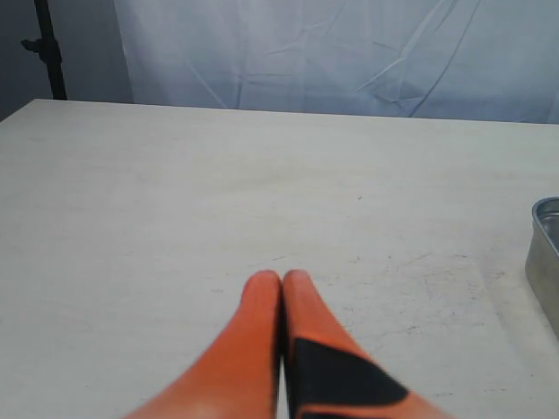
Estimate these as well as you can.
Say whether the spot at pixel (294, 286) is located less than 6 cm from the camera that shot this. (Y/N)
N.
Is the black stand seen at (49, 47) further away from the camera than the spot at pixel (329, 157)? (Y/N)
Y.
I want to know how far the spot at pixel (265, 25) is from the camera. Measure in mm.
668 mm.
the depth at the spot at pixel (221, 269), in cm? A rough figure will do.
39 cm.
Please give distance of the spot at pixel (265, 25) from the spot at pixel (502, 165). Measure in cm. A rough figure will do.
39 cm.
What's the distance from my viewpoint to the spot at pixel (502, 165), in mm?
556 mm.
